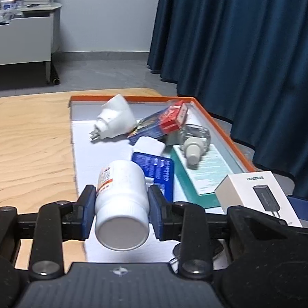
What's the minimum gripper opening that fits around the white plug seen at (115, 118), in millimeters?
Around 72 mm.
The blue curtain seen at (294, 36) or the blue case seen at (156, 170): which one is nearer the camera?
The blue case.
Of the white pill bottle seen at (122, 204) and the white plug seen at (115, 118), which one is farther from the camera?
The white plug.
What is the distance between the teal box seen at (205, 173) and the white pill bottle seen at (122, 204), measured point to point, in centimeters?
Around 21.8 cm.
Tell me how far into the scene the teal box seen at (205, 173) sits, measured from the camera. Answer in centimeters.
Around 31.7 cm.
